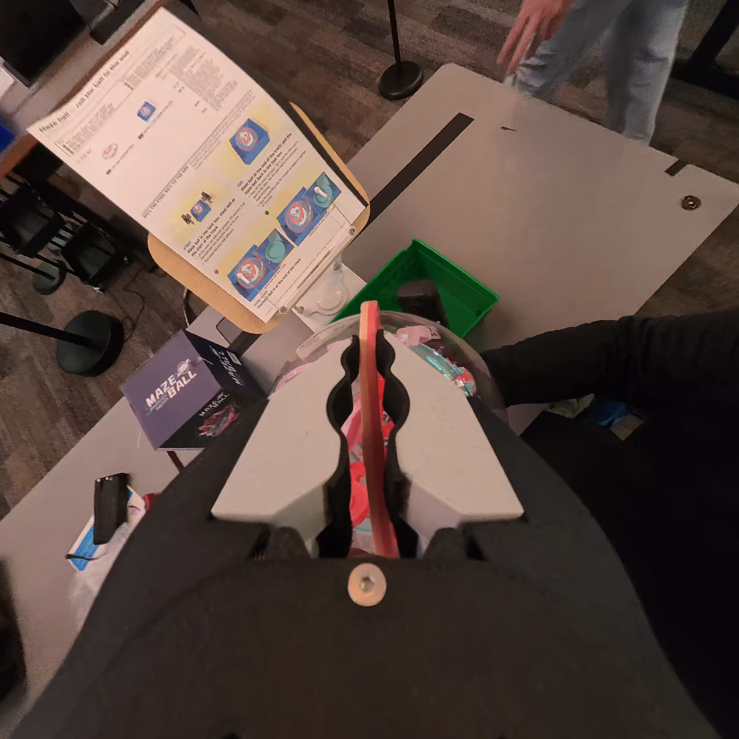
the grey table seen at (x=540, y=208) depth (from camera): 68 cm
camera range to the instruction sheet seen at (x=192, y=160): 47 cm
pixel (x=617, y=251) observed depth: 62 cm
